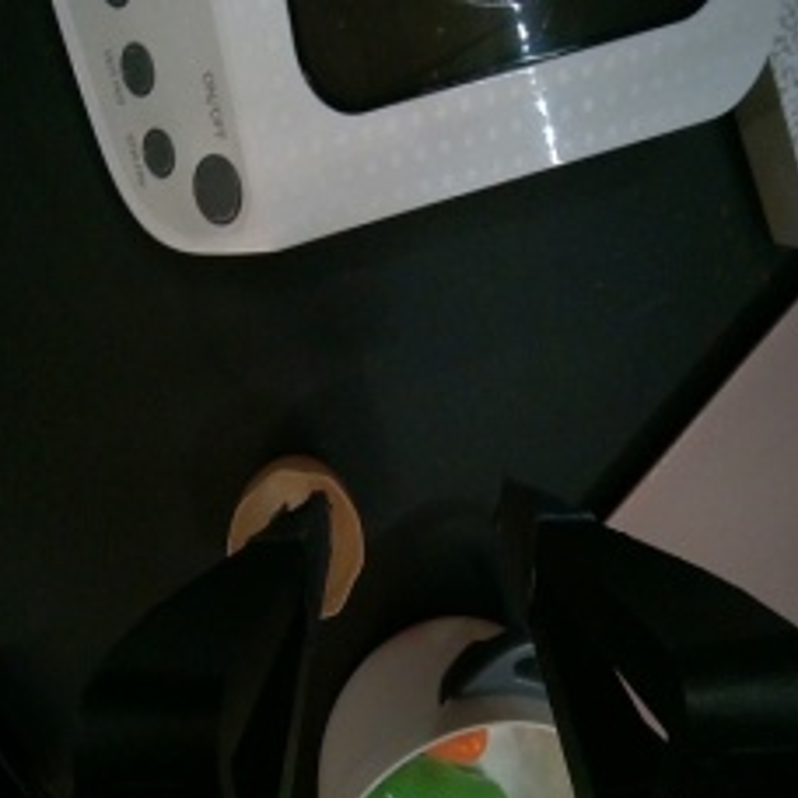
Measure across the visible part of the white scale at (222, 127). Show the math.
True size: about 15.6 cm
Opposite edges: (96, 126), (680, 126)
Size in the image = 680 - 96 = 584 px
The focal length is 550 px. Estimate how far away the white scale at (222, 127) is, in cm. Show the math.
Distance from the camera = focal length * true size / size in the image = 550 * 15.6 / 584 = 14.7 cm
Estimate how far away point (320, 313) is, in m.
0.182
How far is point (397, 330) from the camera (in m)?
0.188
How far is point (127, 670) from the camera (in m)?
0.075
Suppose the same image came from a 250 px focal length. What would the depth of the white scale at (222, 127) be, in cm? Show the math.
Distance from the camera = focal length * true size / size in the image = 250 * 15.6 / 584 = 6.7 cm
